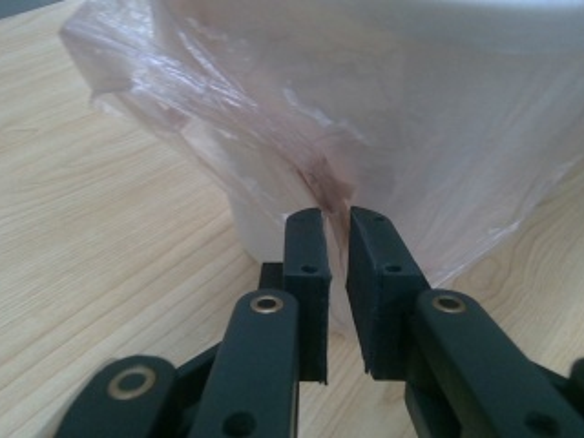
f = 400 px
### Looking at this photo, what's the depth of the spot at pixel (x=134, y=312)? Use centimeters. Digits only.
19.4

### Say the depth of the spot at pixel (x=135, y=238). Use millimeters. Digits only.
222

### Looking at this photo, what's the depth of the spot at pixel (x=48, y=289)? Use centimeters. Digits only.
20.2

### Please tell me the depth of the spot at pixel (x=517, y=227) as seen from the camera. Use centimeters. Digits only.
20.9

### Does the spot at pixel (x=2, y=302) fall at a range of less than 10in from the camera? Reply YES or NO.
YES

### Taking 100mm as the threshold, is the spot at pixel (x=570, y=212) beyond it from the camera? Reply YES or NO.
YES

